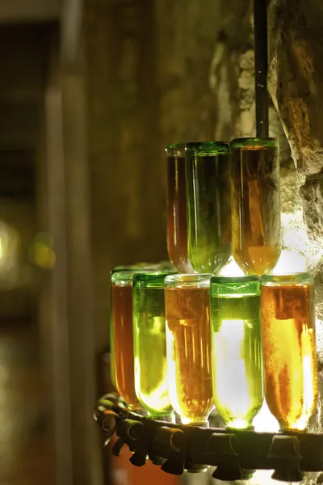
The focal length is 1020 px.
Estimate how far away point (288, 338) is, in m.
1.463
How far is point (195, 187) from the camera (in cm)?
166.9
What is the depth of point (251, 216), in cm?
159.3
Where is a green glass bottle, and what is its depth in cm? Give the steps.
Position in the image: (236, 349)
Opposite edges: (234, 278), (239, 427)
Apparent span = √((239 − 234)² + (427 − 278)²) = 149 px
Real span ≈ 21.5 cm
Depth = focal length × real span / apparent span = 1020 × 21.5 / 149 = 147.2 cm
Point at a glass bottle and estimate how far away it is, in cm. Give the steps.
Position in the image: (290, 347)
Opposite edges: (285, 275), (293, 428)
Apparent span = √((293 − 285)² + (428 − 275)²) = 153 px
Real span ≈ 22.0 cm
Depth = focal length × real span / apparent span = 1020 × 22.0 / 153 = 146.7 cm
